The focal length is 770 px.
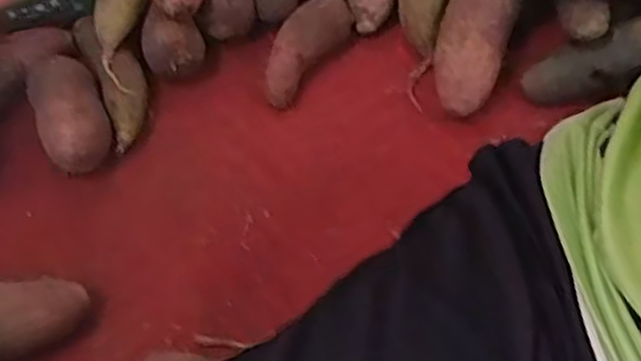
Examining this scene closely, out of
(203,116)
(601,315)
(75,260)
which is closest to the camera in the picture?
(601,315)

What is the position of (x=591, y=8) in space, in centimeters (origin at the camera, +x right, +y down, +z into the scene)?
(26.9, -17.1, 79.1)

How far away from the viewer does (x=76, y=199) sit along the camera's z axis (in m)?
0.772

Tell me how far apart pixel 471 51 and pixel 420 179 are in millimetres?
142

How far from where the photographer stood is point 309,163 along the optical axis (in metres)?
0.823

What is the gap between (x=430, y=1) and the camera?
85.6cm

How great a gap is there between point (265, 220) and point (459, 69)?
25.2 cm

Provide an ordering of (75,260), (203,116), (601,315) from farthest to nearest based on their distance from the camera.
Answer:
(203,116)
(75,260)
(601,315)

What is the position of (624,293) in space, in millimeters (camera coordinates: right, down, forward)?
(127, 47, 331)

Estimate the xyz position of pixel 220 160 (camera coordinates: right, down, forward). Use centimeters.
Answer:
(-10.6, -2.1, 81.7)

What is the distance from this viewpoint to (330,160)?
82.6 centimetres

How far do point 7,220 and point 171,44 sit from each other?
0.245 meters

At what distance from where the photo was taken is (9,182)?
767 millimetres

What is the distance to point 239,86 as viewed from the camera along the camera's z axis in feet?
2.819

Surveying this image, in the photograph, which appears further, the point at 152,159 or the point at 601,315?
the point at 152,159

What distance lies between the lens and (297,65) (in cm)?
81.7

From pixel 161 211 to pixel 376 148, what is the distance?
23.8 cm

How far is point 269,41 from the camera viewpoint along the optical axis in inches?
34.77

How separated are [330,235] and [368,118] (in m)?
0.154

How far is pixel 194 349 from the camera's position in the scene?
70.0 centimetres

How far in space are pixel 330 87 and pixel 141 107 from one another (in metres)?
0.211

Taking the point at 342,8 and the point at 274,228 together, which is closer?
the point at 274,228

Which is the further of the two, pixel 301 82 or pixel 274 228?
pixel 301 82
